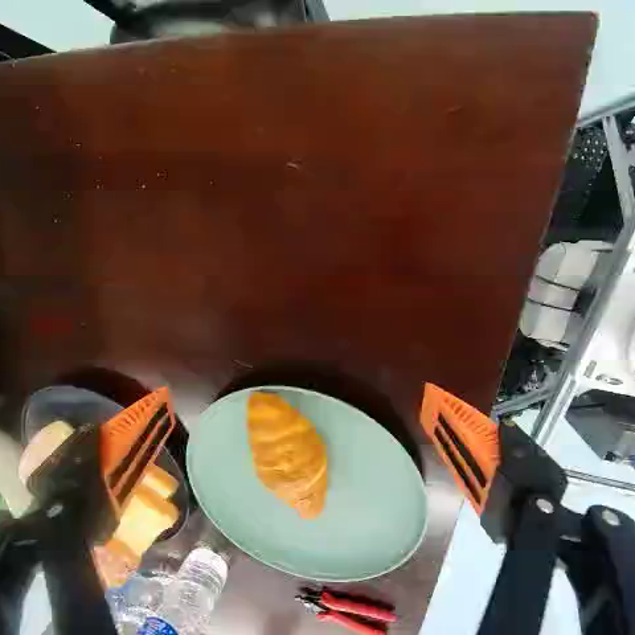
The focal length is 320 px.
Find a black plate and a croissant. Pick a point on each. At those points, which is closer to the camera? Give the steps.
Black plate: pixel (73, 408), depth ≈ 38.4 cm
Croissant: pixel (287, 454), depth ≈ 27.4 cm
Comparison: 27.4 < 38.4
Closer to the camera: croissant
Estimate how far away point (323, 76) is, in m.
0.21
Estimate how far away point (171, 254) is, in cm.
28.5
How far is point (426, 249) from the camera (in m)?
0.23
